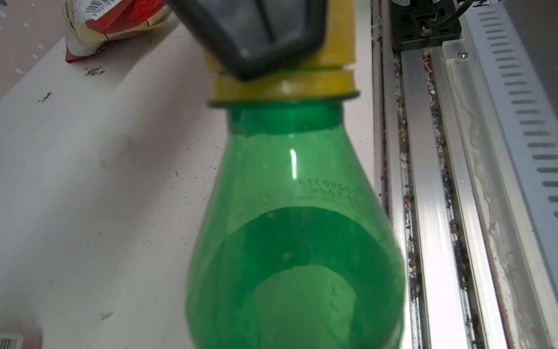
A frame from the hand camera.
Prompt: Tell me which of the spot at pixel column 48, row 192 and the spot at pixel column 383, row 189 sits nearer to the lens.
Response: The closer one is the spot at pixel column 383, row 189.

Prompt: How far does the spot at pixel column 441, row 238 lie from the point of view of this shot?
Response: It's about 0.168 metres away.

Prompt: Which sits closer to the camera, the spot at pixel column 24, row 65 or the spot at pixel column 201, row 175, in this frame?
Response: Pretty sure it's the spot at pixel column 201, row 175.

Prompt: Work out how far the spot at pixel column 501, row 39 is from the spot at pixel column 119, row 251.
Response: About 0.429 metres.

